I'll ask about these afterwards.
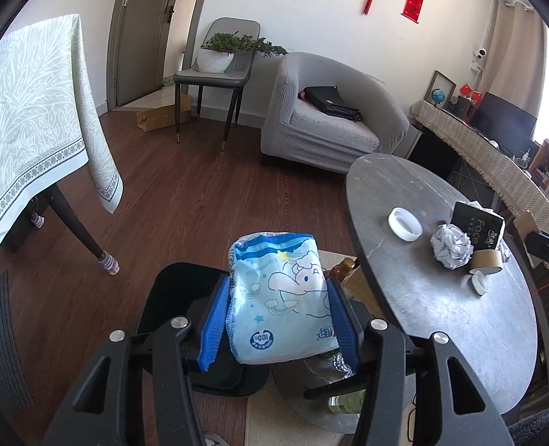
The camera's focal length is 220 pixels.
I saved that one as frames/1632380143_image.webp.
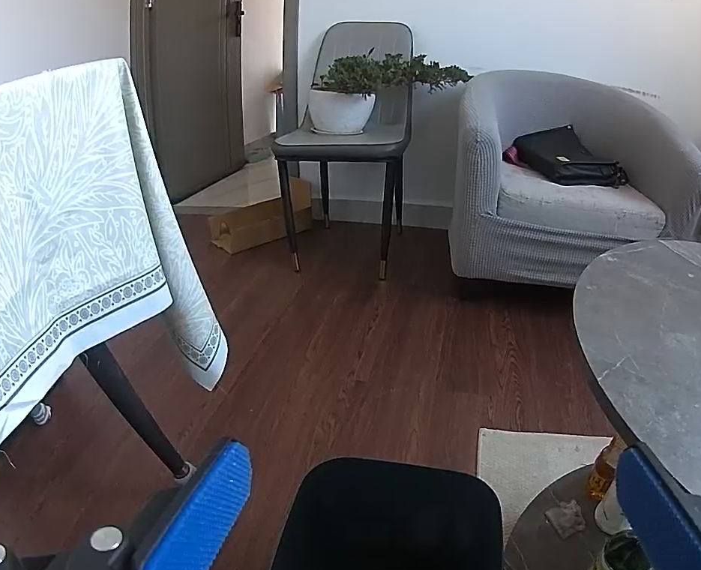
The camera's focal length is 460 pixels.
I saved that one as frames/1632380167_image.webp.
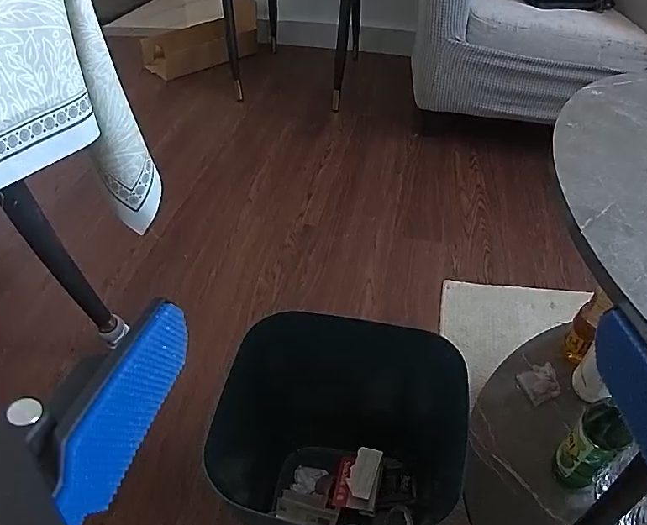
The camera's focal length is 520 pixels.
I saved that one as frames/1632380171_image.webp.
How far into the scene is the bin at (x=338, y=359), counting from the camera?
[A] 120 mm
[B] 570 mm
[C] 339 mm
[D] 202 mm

B

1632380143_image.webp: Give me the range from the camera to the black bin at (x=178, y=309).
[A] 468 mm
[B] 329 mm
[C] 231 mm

A

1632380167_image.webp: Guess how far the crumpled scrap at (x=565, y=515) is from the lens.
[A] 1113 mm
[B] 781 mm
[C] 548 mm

C

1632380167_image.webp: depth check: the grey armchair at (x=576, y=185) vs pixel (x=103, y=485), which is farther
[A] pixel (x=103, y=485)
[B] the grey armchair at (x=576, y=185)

B

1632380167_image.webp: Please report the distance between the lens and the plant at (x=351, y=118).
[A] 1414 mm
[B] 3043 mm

A

